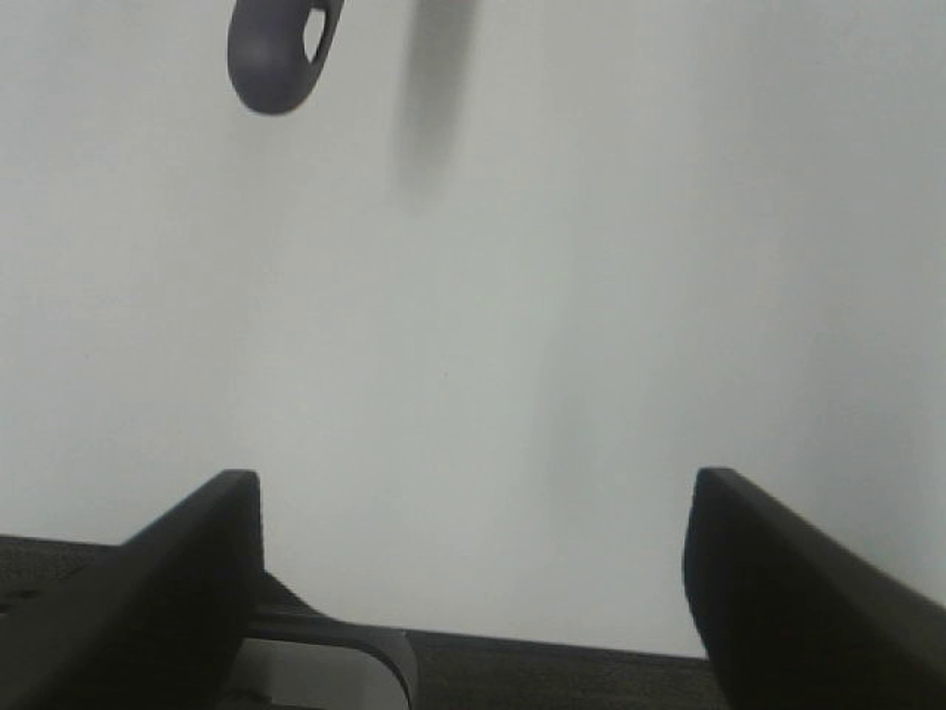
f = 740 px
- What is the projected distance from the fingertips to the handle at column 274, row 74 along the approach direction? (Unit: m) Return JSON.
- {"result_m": 0.144}
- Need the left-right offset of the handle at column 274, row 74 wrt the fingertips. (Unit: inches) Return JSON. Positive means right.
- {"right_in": -2.3}
